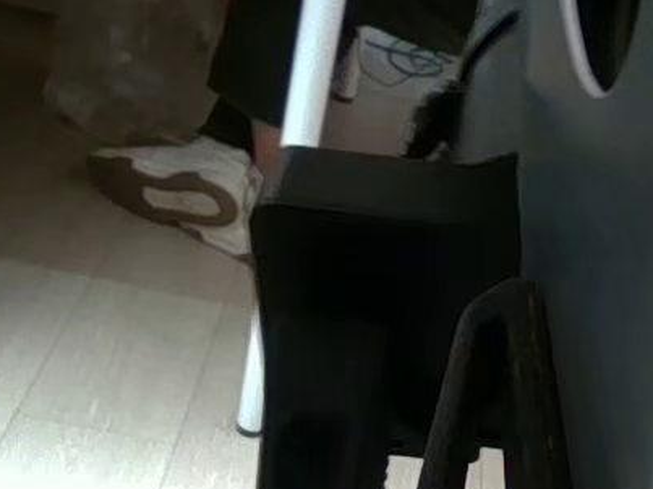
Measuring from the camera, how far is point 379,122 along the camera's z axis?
6.880ft

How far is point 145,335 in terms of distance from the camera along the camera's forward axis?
4.910 feet

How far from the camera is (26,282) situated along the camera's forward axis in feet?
5.056

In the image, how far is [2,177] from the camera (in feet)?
5.759

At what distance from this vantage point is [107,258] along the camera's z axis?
5.347ft

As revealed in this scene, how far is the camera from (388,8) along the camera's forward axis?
4.522 ft

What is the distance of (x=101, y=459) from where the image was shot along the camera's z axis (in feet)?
4.222

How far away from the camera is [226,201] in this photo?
5.376 ft
